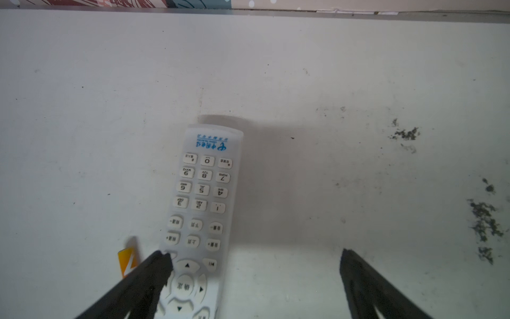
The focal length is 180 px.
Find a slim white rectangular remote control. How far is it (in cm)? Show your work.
Pixel: (197, 231)
Opposite edges: (167, 218), (230, 227)
Size in pixels = √((230 - 167)² + (227 - 218)²) = 64 px
Real size ≈ 4.7 cm
Depth = focal length × real size / size in pixels = 180 × 4.7 / 64 = 13.2 cm
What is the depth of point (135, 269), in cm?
7.7
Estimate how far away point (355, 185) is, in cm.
16.1
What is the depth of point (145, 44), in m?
0.20
